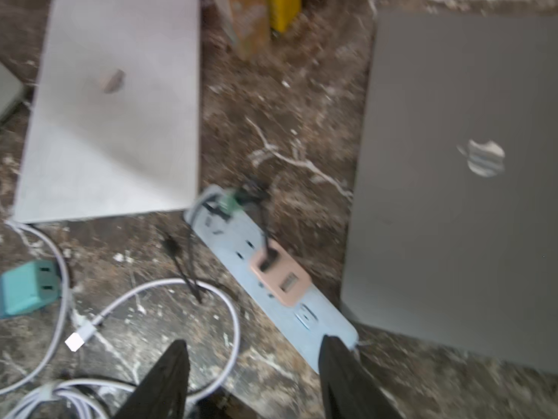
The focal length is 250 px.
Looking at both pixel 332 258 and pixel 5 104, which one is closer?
pixel 332 258

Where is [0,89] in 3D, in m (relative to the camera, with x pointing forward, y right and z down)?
(0.292, -0.361, -0.145)

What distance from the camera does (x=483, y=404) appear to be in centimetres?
21.5

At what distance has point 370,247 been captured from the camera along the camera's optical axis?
9.09 inches

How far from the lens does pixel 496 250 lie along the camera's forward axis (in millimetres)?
227

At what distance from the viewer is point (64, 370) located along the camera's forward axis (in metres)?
0.230

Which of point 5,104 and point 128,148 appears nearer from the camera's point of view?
point 128,148

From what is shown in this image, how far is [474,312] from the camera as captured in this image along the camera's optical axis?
217mm

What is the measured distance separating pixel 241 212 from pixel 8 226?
11.05 inches

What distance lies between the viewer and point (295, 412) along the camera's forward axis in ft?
0.713

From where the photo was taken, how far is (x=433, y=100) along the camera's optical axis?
26.0cm

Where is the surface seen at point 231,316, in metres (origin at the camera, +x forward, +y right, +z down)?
(0.235, -0.045, 0.093)

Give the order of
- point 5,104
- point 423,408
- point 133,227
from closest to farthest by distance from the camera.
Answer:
point 423,408 → point 133,227 → point 5,104

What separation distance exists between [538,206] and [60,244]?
458 millimetres

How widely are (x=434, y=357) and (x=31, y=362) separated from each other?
1.231ft

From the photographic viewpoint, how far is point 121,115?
10.75 inches

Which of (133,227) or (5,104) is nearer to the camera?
(133,227)

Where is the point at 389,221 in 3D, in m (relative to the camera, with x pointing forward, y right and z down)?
(0.235, 0.096, 0.010)

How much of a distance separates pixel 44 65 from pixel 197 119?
227mm

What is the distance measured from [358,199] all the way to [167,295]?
202mm

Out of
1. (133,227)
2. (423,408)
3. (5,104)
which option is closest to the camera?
(423,408)

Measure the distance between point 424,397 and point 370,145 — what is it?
203mm

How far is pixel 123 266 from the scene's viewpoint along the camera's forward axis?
24.9 cm
